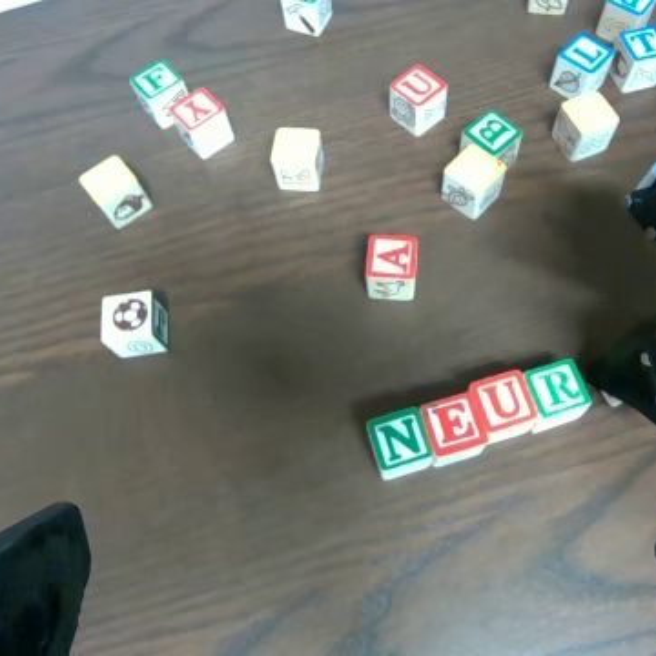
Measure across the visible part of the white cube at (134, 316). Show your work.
Real size ≈ 3.9 cm
Edges: (134, 292), (134, 356)
Apparent size = 356 − 292 = 64 px
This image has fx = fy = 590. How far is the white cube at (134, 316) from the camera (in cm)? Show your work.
Distance = focal length × real size ÷ apparent size = 590 × 3.9 ÷ 64 = 36.0 cm
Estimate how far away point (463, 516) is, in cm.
32.7
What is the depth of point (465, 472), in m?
0.336
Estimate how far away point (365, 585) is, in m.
0.314
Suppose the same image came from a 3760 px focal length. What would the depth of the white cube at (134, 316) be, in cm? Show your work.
Distance = focal length × real size ÷ apparent size = 3760 × 3.9 ÷ 64 = 229.1 cm
